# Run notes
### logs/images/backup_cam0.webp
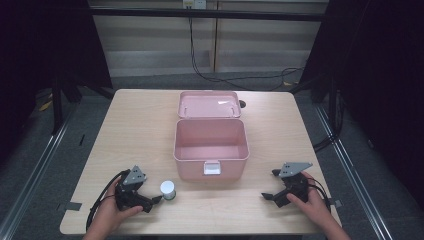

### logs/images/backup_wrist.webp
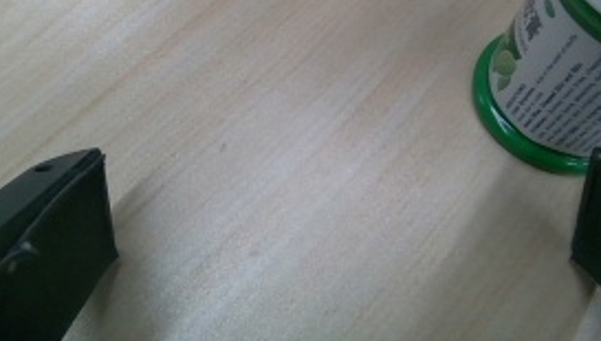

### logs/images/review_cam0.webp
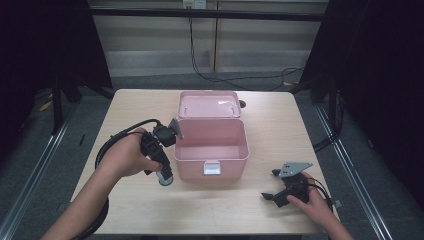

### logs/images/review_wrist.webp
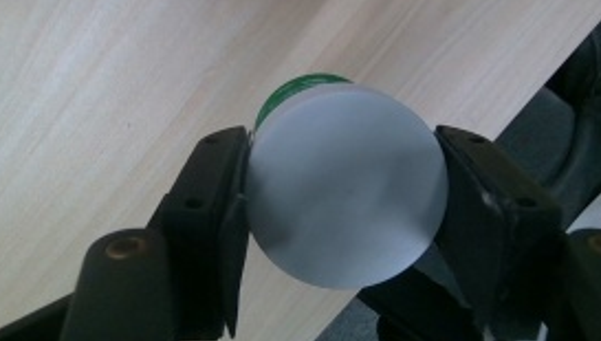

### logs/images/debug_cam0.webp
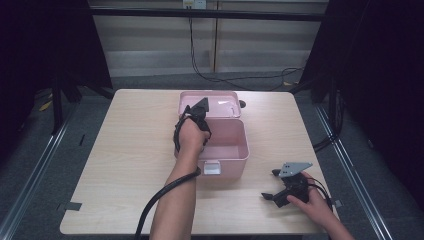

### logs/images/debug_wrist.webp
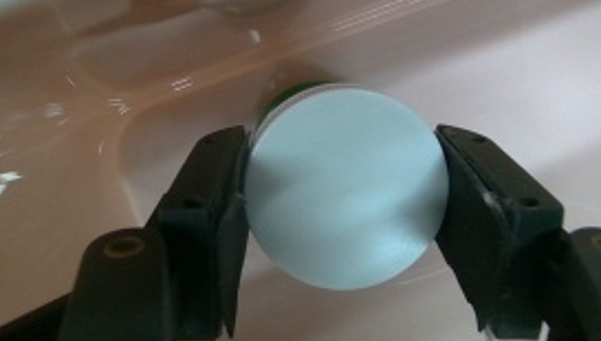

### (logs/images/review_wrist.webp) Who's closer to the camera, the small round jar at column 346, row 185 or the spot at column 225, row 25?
The small round jar at column 346, row 185

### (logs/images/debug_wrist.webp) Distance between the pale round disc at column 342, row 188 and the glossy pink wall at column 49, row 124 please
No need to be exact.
0.10m

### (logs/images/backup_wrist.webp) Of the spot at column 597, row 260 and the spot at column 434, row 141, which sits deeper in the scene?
The spot at column 434, row 141

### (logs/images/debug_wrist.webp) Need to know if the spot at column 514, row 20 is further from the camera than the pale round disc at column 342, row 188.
Yes

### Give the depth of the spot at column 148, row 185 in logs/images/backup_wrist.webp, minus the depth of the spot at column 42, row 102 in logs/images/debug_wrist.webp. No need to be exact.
-0.04m

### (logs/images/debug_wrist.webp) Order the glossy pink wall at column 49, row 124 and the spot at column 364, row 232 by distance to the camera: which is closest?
The spot at column 364, row 232

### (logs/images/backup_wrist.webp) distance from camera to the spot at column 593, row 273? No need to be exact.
0.09m

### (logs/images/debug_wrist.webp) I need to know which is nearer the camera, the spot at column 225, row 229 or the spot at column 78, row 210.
The spot at column 225, row 229

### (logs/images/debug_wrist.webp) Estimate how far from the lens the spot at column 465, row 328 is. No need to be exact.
0.17m

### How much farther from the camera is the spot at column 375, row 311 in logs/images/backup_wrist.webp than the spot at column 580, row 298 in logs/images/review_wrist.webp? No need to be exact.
0.03m

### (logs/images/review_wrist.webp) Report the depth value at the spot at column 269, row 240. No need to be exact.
0.09m

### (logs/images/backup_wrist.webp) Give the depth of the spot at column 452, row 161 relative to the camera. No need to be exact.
0.11m

